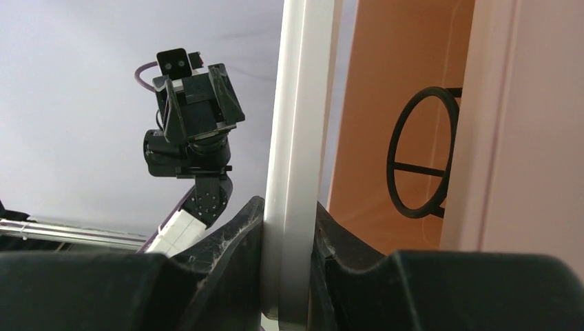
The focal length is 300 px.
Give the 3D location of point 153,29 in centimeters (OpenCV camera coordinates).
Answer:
(-24.9, -24.6, 54.0)

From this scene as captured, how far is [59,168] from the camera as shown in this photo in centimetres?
72.9

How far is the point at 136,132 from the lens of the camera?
0.66 m

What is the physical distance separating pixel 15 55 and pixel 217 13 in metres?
0.41

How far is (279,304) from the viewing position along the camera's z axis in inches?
3.71

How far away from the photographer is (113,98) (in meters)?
0.62

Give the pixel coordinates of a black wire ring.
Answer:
(421,155)

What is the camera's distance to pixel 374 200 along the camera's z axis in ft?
1.03

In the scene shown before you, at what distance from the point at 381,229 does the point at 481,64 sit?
22.7 centimetres

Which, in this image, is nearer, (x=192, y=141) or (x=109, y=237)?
(x=192, y=141)

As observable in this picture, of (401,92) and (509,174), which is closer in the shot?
(509,174)

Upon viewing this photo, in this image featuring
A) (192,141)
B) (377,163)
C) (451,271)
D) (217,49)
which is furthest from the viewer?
(217,49)

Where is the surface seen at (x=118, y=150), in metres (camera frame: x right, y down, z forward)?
(-0.401, -0.032, 0.693)

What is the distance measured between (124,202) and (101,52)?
39.5 cm

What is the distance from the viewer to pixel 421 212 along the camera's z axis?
0.555 feet

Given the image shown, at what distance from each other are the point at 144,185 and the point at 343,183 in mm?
610

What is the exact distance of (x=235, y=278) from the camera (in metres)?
0.07

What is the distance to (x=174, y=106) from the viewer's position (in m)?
0.32
